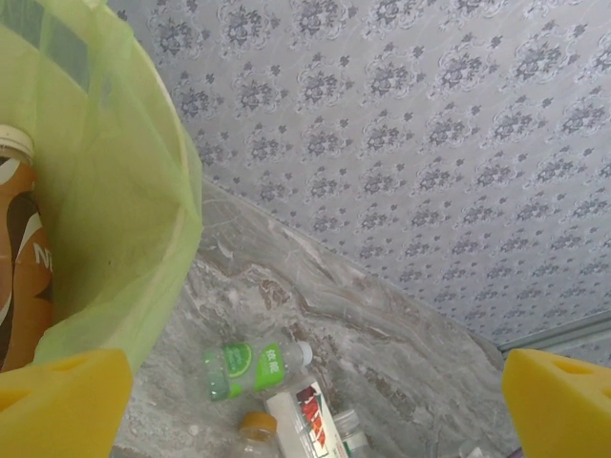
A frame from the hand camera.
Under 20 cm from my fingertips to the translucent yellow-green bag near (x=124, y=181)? yep
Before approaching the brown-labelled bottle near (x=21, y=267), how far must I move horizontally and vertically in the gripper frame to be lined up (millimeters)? left: 159, down: 33
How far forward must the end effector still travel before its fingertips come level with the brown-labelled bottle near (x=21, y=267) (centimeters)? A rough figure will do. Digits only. 10
